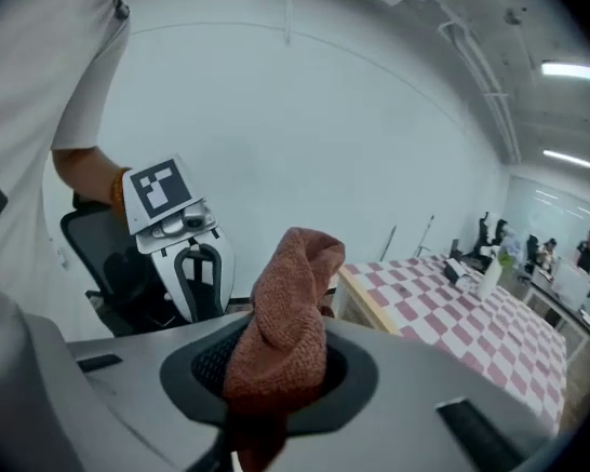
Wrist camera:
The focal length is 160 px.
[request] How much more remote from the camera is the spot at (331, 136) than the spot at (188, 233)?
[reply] 82.2 cm behind.
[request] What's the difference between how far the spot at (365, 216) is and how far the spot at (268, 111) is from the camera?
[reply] Something like 53.1 cm.
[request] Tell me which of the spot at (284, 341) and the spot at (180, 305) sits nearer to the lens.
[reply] The spot at (284, 341) is nearer the lens.
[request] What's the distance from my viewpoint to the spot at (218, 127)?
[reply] Estimated at 76.6 cm.
